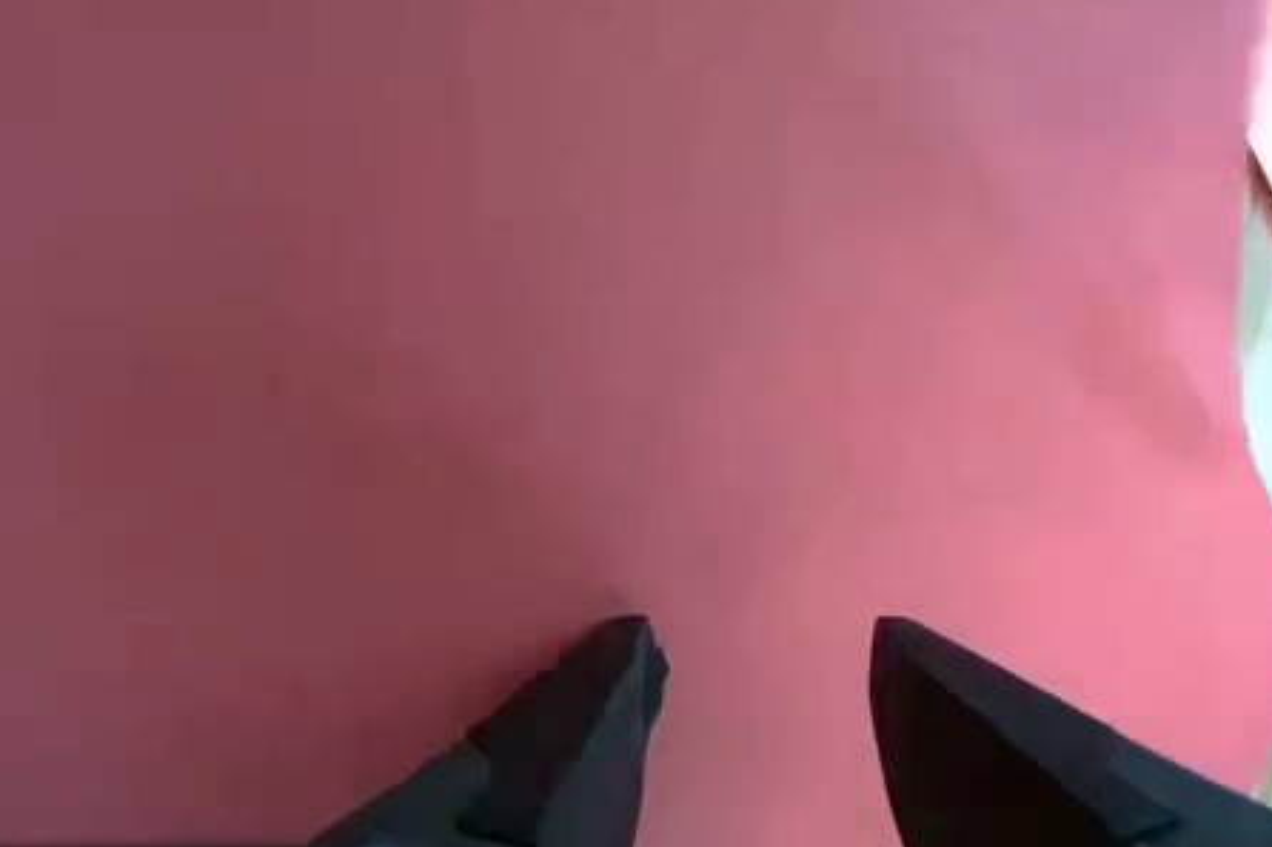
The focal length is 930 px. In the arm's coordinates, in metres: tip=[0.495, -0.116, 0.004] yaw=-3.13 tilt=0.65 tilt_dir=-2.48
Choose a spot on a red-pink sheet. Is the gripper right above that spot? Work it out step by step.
Red-pink sheet: at (372, 329)
Spot straight below the gripper: (739, 663)
Gap right in the image ~ -0.046 m
Gap up in the image ~ 0.036 m
Image right, in the arm's axes = (cos(yaw), sin(yaw)) = (cos(-3.13), sin(-3.13)) = (-1.000, -0.012)
Image up, in the arm's axes = (-sin(yaw), cos(yaw)) = (0.012, -1.000)
Move = gap right * image right + gap up * image up = -0.046 * (-1.000, -0.012) + 0.036 * (0.012, -1.000) = (0.046, -0.035) m
New position = tip + move = (0.495, -0.116) + (0.046, -0.035) = (0.541, -0.151) m
Length of the move = sqrt(0.046**2 + (-0.035)**2) = 0.058 m
Lined up (within 0.02 m)? 0.058 >= 0.02, so no
